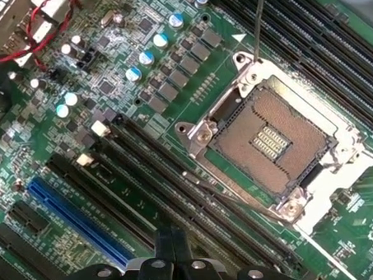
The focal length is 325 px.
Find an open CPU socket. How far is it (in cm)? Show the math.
Pixel: (276, 139)
Edge pixels: (234, 191), (315, 95)
Size in the image = sqrt((315 - 234)^2 + (191 - 95)^2) = 126 px
Real size: about 7.8 cm
Distance = focal length * real size / size in the image = 325 * 7.8 / 126 = 20.1 cm
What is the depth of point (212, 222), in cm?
20.7
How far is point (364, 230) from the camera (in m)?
0.200
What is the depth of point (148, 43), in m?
0.205
